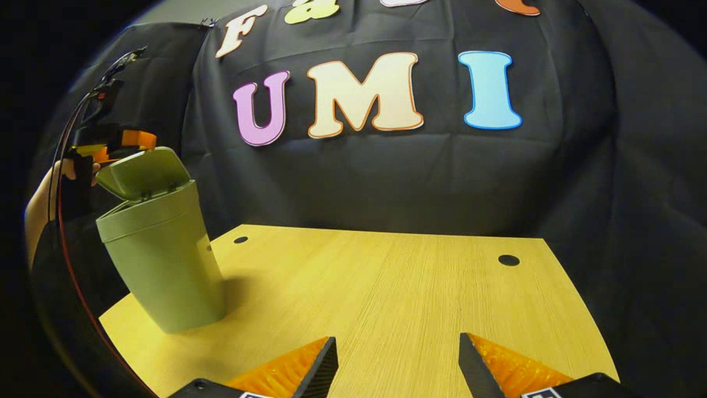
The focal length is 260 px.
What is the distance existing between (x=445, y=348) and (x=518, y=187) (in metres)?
0.542

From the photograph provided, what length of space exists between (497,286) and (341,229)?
537mm

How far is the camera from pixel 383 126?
0.714 metres

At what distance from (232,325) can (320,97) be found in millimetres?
735

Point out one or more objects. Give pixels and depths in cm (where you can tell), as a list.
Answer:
- light wooden table [399,296]: 44.4 cm
- cable [68,257]
- pale green garbage bin [161,272]

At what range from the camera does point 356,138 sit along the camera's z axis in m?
0.752

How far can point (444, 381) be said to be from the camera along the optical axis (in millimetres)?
235

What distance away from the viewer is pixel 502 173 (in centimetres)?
62.2

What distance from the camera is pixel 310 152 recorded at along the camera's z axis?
81.8 centimetres

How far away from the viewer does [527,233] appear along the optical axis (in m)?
0.630

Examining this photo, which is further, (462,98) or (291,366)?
(462,98)

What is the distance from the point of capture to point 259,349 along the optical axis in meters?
0.329

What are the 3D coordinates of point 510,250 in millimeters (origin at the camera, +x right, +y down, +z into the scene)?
(412, 137, 575)

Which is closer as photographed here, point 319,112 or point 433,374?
point 433,374

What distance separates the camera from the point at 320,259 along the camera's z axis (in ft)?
2.060

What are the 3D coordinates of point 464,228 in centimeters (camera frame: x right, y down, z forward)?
(32.5, 8.8, 69.7)

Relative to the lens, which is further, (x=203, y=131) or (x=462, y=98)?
(x=203, y=131)

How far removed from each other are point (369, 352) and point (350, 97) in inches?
28.85
